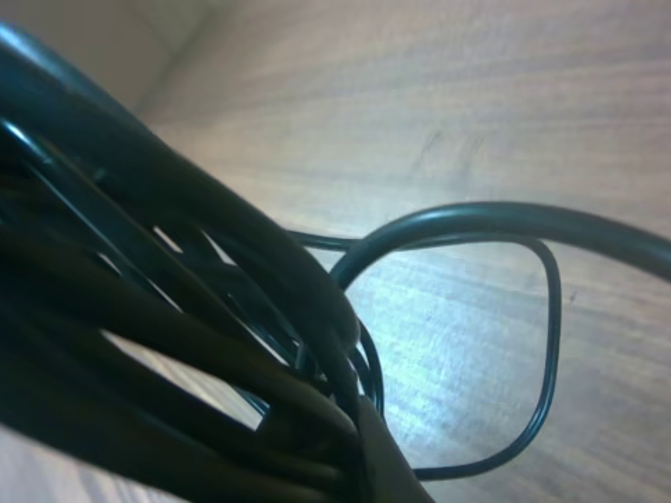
> Which has the larger depth value, the surface at x=443, y=355 or the surface at x=264, y=386?
surface at x=443, y=355
> Need to know the nearer one: the surface at x=354, y=74 or the surface at x=387, y=305.
surface at x=387, y=305
> Judging from the image, how far is the surface at x=301, y=106 from the surface at x=266, y=207 in millimetres? Just the number.
120
> From where this photo was taken, how far away is the surface at x=597, y=456 in millimetres? Just the number.
176
> Is the separation between the surface at x=266, y=207 and the camera under 300 millimeters? Write 1 for yes and 0 for no.
0
> Tell me how far into the scene the surface at x=301, y=106 sits, measured from the camera. Give it in millimetres. Just the number.
442
